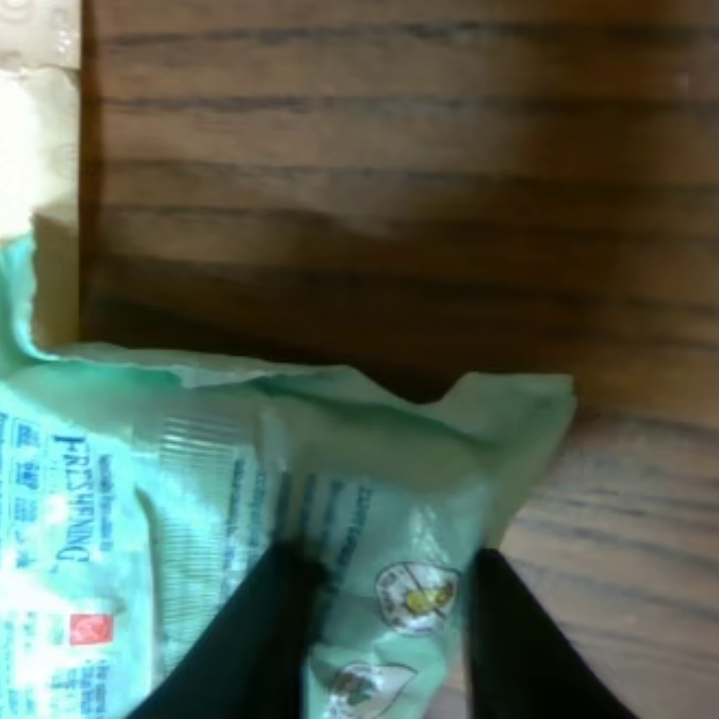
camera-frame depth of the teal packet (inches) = 3.3
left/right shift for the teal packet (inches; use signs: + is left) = 1.1
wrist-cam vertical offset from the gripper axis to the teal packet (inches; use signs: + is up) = 0.9
